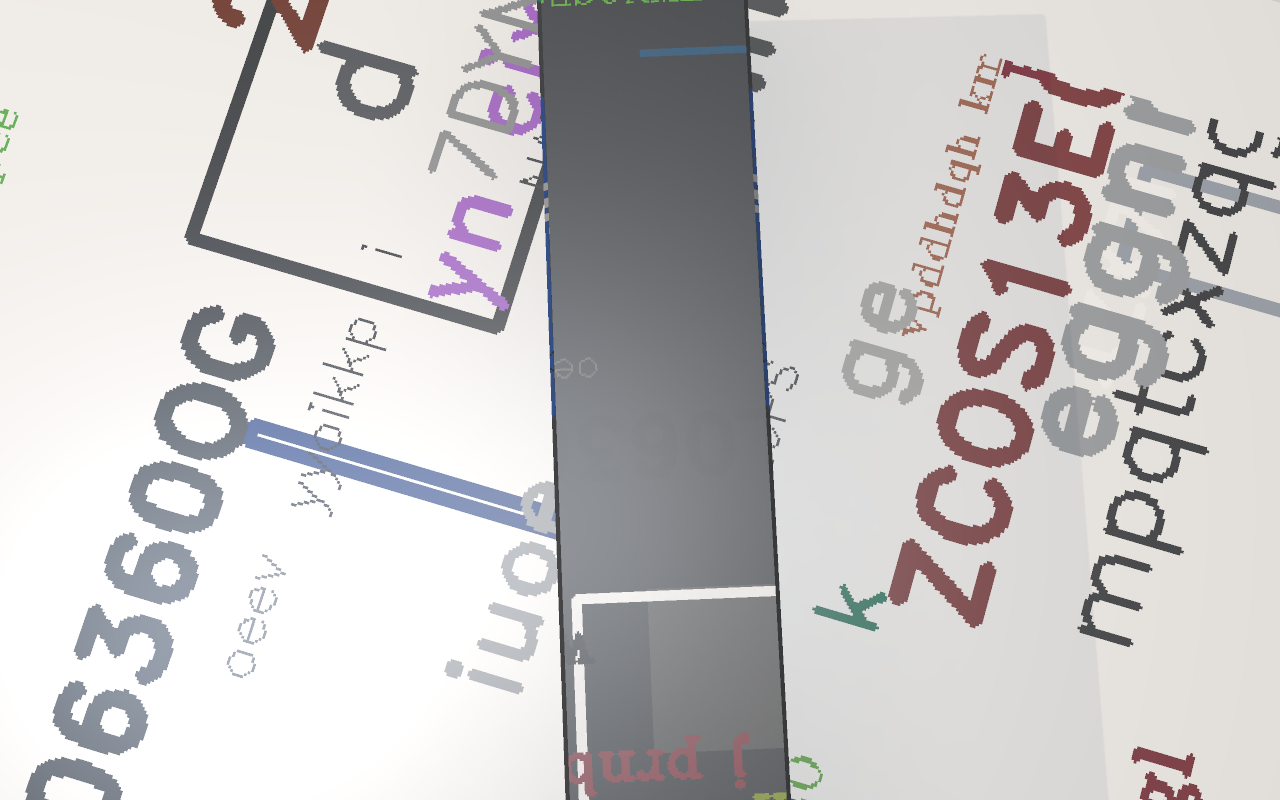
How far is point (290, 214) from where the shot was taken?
17.59 inches

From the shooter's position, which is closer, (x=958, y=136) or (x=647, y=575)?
(x=647, y=575)

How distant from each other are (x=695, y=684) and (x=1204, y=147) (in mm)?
160

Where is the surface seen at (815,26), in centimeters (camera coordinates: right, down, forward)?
(3.6, -7.7, 45.5)

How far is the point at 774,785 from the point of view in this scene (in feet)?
1.258

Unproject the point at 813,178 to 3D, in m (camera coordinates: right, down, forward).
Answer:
(0.035, -0.045, 0.449)

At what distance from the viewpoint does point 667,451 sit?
1.294 feet

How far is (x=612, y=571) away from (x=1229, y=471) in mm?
132

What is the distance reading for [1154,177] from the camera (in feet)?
1.472

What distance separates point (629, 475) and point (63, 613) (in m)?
0.121

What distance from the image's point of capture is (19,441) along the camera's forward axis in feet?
1.438

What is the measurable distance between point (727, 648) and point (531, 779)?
6.1cm

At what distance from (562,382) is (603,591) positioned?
0.038 m

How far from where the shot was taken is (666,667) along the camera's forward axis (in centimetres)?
38.7

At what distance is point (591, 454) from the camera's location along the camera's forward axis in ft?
1.293

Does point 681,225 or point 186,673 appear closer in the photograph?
point 681,225

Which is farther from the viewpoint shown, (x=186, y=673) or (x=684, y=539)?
(x=186, y=673)

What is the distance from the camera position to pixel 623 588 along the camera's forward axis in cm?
39.0

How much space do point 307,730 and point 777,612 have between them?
101 mm

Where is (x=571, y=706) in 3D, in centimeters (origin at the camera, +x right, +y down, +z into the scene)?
(-1.2, 5.4, 38.6)

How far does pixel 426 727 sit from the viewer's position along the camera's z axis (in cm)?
42.8
